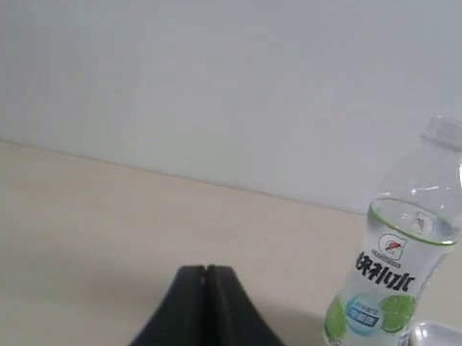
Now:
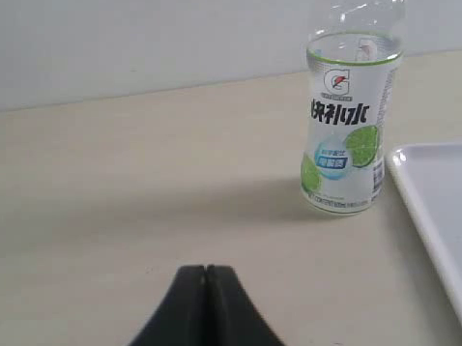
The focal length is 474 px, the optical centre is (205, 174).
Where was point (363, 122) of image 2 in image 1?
[404, 291]
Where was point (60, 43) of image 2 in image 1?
[137, 116]
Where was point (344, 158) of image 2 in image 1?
[375, 318]
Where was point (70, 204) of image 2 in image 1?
[100, 266]
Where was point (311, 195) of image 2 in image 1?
[332, 341]
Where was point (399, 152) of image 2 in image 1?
[422, 326]
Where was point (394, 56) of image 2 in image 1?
[450, 242]
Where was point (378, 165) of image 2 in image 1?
[404, 335]
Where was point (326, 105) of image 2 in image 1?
[373, 263]
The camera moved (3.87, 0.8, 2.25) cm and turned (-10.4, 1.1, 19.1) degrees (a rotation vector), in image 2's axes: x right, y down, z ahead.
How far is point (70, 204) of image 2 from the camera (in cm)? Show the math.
In image 1: (100, 266)
Lens distortion: small
Without the rotation = (100, 266) rotated by (10.4, -1.1, -19.1) degrees = (114, 211)
Parallax in x = 114 - 70 = 44 px
Pixels from centre = 114 - 205 = -91 px
Depth = (focal length * move right - pixels from centre * move ahead) / parallax = (474 * 3.87 - (-91) * 2.25) / 44 = (1834.38 - (-204.75)) / 44 = 2039.13 / 44 = 46.3 cm
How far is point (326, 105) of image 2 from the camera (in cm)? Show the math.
In image 1: (373, 263)
Lens distortion: small
Without the rotation = (373, 263) rotated by (10.4, -1.1, -19.1) degrees = (367, 120)
Parallax in x = 367 - 326 = 41 px
Pixels from centre = 367 - 205 = 162 px
Depth = (focal length * move right - pixels from centre * move ahead) / parallax = (474 * 3.87 - 162 * 2.25) / 41 = (1834.38 - 364.5) / 41 = 1469.88 / 41 = 35.9 cm
